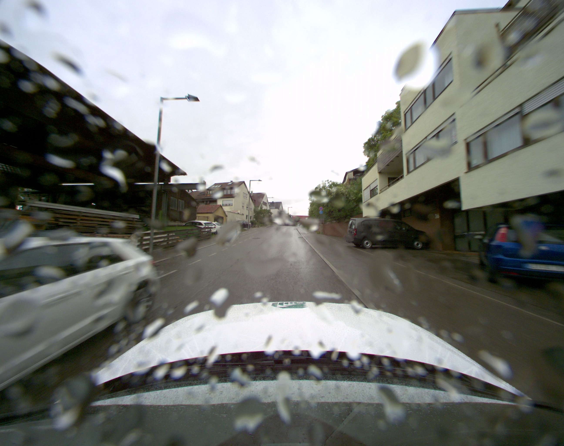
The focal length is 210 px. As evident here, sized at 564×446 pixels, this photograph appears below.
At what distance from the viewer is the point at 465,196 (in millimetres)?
7931

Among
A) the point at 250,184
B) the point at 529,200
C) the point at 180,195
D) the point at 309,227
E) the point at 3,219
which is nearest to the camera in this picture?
the point at 529,200

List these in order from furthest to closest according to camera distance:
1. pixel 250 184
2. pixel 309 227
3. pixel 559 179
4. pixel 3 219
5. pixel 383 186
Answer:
1. pixel 309 227
2. pixel 250 184
3. pixel 383 186
4. pixel 3 219
5. pixel 559 179

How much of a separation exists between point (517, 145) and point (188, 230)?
16.1 m

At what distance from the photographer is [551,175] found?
5213 millimetres

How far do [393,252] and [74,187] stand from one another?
27.6 metres

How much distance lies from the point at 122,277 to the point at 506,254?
755 cm

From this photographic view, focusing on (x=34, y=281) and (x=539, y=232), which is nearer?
(x=34, y=281)

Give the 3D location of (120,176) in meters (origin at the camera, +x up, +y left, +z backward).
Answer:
(4.30, 15.78, -20.17)

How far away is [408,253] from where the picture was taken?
9889 millimetres

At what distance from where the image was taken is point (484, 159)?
23.5ft

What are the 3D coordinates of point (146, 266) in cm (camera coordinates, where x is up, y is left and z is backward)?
(-75, 235, -356)

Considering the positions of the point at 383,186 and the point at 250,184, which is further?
the point at 250,184

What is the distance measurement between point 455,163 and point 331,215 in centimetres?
1749

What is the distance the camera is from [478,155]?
7891mm

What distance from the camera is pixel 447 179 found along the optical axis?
890 centimetres

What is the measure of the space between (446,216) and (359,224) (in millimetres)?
4880

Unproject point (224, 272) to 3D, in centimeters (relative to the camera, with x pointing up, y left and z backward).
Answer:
(-154, 191, -655)

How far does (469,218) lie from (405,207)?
17.5 ft

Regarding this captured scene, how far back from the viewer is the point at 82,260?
3.15 m

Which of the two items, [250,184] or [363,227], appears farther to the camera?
[250,184]

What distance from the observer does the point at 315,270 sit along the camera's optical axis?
6.69 m

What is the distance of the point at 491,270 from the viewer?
4956 mm
